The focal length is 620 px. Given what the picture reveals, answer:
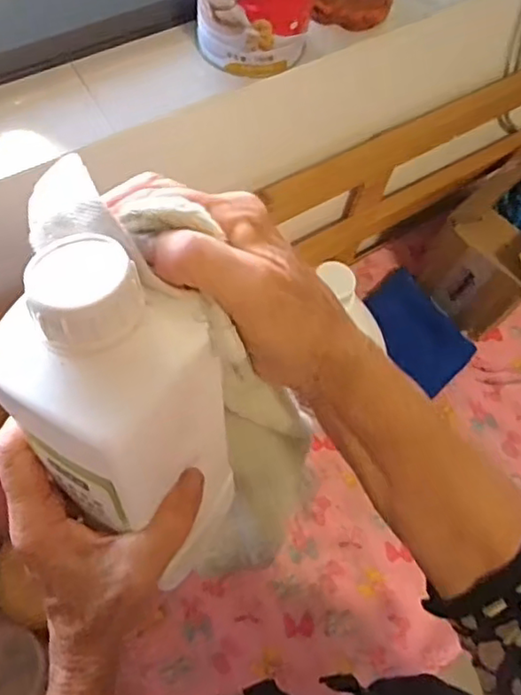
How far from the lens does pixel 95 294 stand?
211 mm

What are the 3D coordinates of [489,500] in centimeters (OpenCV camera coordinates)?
(11.1, 7.2, 32.3)

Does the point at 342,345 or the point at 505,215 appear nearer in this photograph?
the point at 342,345

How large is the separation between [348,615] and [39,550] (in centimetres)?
57.3

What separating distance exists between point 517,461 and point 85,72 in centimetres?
75.3

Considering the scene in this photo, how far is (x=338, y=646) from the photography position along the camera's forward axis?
2.554ft

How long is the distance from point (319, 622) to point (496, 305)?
460 mm

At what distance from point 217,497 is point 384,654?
486 mm

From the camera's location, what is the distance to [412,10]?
2.016 ft

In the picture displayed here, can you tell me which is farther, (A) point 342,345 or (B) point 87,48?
(B) point 87,48

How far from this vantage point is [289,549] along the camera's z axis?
2.670 ft

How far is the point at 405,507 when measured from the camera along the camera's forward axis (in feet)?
1.036

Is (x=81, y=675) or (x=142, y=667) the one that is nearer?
(x=81, y=675)

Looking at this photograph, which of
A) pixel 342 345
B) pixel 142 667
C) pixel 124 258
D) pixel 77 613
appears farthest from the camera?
pixel 142 667

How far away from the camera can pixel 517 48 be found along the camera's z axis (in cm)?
71.8

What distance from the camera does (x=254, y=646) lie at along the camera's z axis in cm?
76.5

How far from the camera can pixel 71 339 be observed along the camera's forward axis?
212 mm

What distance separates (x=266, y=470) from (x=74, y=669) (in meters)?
0.160

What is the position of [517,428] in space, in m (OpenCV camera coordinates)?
(0.356, 0.107, 0.916)

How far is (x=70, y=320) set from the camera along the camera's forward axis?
0.209 m

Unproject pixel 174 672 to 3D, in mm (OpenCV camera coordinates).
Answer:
(-101, 367, 759)

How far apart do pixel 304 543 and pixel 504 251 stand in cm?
44.4

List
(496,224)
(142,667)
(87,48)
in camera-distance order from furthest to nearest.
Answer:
(496,224) > (142,667) > (87,48)
